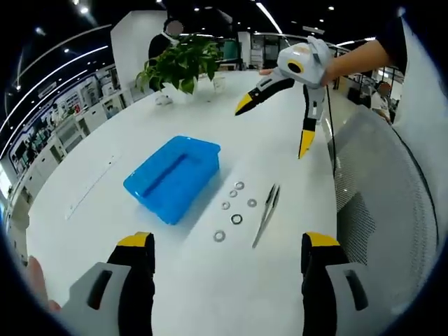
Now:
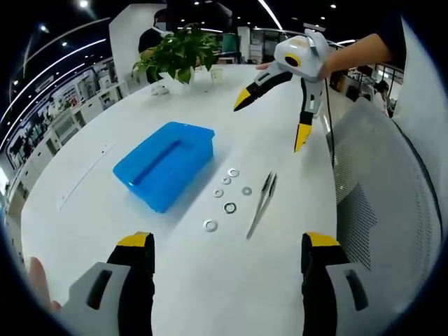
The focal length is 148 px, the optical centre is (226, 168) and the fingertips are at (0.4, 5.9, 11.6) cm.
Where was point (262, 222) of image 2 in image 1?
[267, 232]
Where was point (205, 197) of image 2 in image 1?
[213, 209]
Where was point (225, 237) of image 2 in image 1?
[232, 247]
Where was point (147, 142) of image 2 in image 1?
[155, 156]
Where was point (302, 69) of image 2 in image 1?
[305, 76]
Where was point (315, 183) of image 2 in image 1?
[317, 193]
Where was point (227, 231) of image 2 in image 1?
[234, 241]
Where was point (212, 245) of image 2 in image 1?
[221, 254]
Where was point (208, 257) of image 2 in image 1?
[217, 265]
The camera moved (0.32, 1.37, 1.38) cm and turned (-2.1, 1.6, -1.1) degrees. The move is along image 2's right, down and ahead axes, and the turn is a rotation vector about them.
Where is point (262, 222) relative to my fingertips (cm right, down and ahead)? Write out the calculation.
Same point in image 1: (267, 232)
Lens distortion: small
With the camera's turn undone = (267, 232) rotated by (2.1, -1.6, 1.1) degrees = (261, 226)
Parallax in y = 226 - 222 = 4 px, too small to triangulate
Depth ≈ 18.9 cm
Right of the camera ≈ 5.0 cm
Down from the camera ≈ 7.5 cm
From the fingertips = (right, down, depth) - fingertips = (5.0, 7.5, 18.9) - (0.4, 5.9, 11.6) = (4.6, 1.6, 7.3) cm
Between the fingers? no
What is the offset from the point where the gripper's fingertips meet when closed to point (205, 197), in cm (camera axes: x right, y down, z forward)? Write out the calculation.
Same point in image 1: (213, 209)
Lens distortion: small
With the camera's turn undone = (213, 209) rotated by (2.1, -1.6, 1.1) degrees = (208, 203)
Parallax in y = 203 - 197 = 6 px, too small to triangulate
Depth ≈ 22.5 cm
Right of the camera = (x - centre x) · depth / focal length = (205 - 226) · 22.5 / 148 = -3.2 cm
Down from the camera = (y - centre y) · depth / focal length = (197 - 168) · 22.5 / 148 = 4.4 cm
From the fingertips = (right, down, depth) - fingertips = (-3.2, 4.4, 22.5) - (0.4, 5.9, 11.6) = (-3.6, -1.5, 10.9) cm
Between the fingers? no
